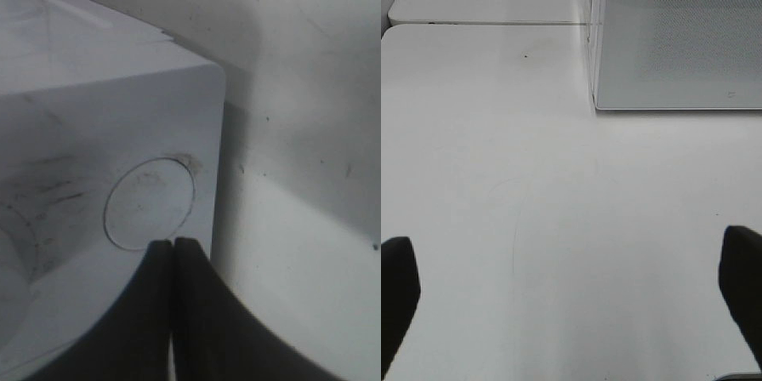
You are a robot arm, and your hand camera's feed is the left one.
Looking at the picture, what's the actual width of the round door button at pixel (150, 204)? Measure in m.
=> Approximately 0.036 metres
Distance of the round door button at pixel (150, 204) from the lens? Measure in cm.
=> Approximately 14.5 centimetres
